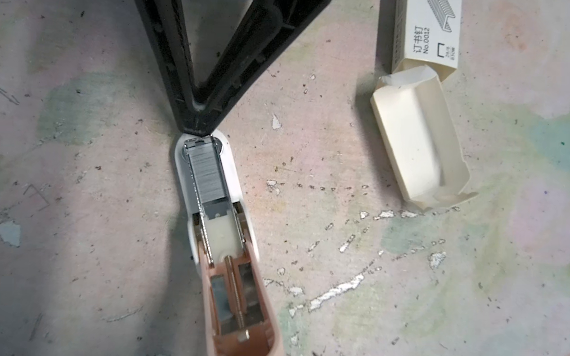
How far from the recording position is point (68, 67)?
0.143 metres

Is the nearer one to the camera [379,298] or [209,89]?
[209,89]

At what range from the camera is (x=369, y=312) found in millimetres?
159

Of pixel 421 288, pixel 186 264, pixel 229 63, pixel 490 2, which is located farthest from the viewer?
pixel 490 2

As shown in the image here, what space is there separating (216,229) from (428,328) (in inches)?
4.85

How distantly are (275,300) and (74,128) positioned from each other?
12.6 centimetres

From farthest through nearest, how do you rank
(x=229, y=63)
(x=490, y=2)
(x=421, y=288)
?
(x=490, y=2)
(x=421, y=288)
(x=229, y=63)

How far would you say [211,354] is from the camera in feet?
0.275

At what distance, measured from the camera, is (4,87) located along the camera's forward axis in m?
0.136

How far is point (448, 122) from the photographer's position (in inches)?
6.53

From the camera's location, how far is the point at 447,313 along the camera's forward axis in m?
0.167

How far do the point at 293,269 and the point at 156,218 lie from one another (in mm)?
72

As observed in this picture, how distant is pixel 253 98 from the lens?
0.160 meters

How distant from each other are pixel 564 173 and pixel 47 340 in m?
0.288

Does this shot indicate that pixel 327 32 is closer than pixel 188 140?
No

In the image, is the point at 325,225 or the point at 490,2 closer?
the point at 325,225

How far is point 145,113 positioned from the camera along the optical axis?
0.484ft

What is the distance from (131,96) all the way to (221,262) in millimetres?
90

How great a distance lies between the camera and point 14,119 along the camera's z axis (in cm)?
13.5

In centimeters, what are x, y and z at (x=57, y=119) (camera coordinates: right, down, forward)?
(-11.0, -2.6, 13.9)

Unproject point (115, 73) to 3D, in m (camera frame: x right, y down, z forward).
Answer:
(-0.085, -0.049, 0.147)

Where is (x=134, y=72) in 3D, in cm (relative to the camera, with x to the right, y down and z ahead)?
(-7.6, -4.9, 14.9)

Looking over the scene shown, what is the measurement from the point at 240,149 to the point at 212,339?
88mm
